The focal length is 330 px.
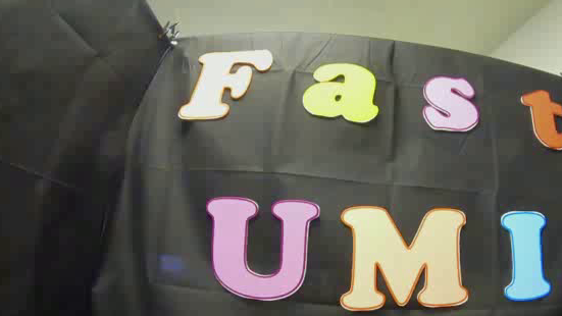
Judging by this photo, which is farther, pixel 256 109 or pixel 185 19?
pixel 185 19

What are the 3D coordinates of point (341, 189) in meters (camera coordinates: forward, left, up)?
(0.827, -0.156, -0.091)

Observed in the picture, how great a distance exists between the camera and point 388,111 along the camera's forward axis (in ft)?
3.001

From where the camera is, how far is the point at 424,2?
1943 millimetres

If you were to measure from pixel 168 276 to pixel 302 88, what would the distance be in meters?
0.744

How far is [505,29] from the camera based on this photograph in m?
1.874

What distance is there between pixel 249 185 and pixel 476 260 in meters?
0.651

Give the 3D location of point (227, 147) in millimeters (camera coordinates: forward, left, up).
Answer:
(953, 158, 39)

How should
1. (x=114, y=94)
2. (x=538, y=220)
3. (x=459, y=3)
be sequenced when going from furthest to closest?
(x=459, y=3) > (x=114, y=94) > (x=538, y=220)

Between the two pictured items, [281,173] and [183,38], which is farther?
[183,38]

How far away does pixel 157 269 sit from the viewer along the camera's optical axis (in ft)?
2.754

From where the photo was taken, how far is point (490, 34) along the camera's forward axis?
6.521ft

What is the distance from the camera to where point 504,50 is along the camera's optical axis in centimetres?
195.0

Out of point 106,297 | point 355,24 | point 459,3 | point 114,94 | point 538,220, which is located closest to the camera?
point 538,220

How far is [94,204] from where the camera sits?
82.6cm

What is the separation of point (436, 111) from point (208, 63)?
0.790 meters

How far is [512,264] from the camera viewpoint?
2.099ft

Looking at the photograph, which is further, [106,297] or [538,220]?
[106,297]

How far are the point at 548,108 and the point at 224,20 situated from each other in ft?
7.973

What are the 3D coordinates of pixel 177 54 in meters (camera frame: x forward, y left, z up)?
(1.165, 0.415, 0.466)

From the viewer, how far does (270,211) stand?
839 millimetres

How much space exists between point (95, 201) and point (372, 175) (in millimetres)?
799

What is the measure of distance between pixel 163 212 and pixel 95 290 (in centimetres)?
34.5
